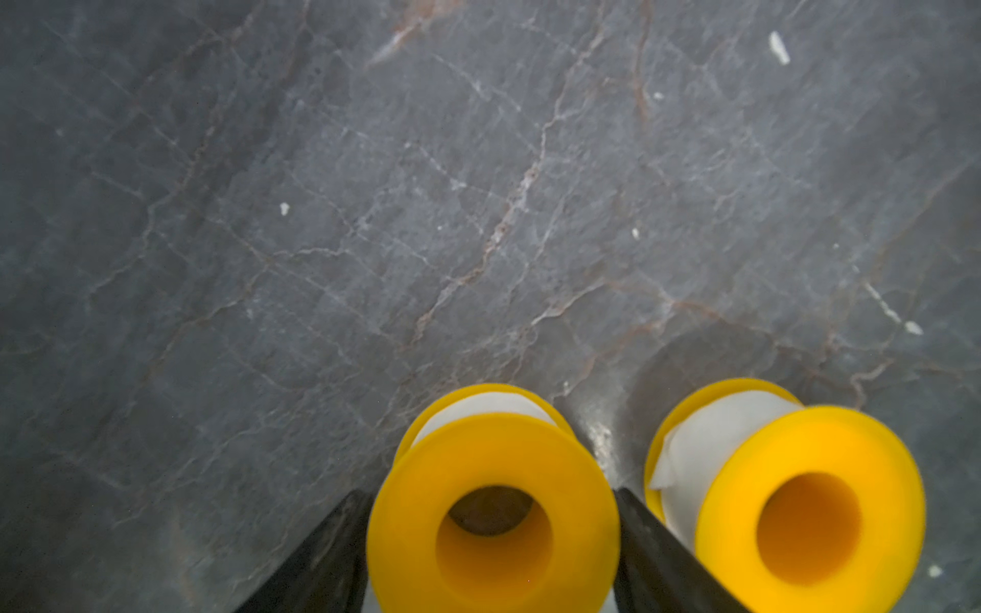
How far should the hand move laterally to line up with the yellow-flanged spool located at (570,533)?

right 1.8 centimeters

